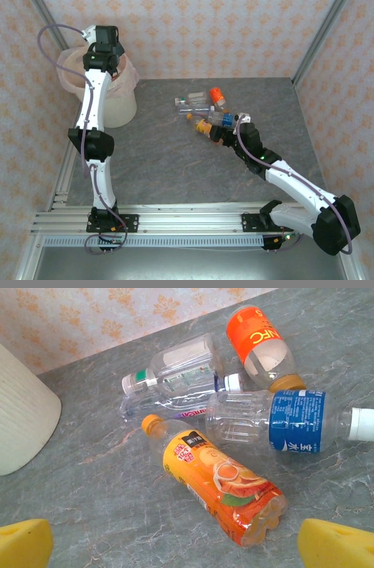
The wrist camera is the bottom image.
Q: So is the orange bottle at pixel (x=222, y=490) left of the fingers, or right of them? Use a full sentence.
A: Relative to the gripper, the orange bottle at pixel (x=222, y=490) is on the right.
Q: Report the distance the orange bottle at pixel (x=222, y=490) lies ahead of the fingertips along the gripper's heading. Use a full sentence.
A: The axial distance from the jaws to the orange bottle at pixel (x=222, y=490) is 11.4cm.
